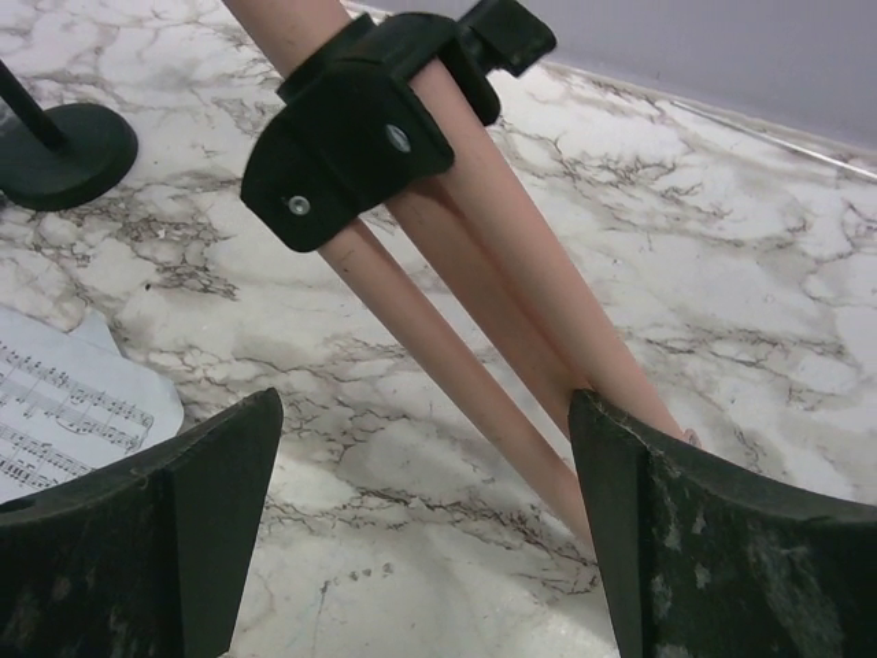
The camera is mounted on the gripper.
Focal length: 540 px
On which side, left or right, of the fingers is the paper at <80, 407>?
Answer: Left.
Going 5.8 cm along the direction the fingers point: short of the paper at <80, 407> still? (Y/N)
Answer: Y.
